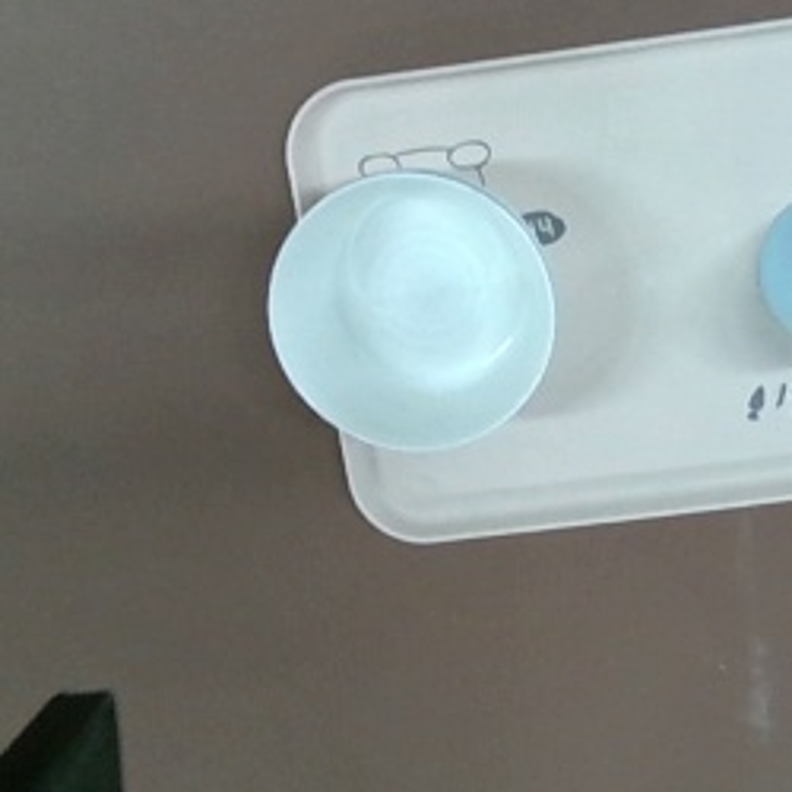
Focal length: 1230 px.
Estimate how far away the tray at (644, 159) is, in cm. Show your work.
Real span ≈ 22.3 cm
Edges: (624, 42), (689, 513)
Apparent span = √((689 − 624)² + (513 − 42)²) = 475 px
Distance = focal length × real span ÷ apparent span = 1230 × 22.3 ÷ 475 = 57.7 cm
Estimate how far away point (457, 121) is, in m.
0.548
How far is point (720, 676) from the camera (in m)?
0.604
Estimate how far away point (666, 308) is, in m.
0.565
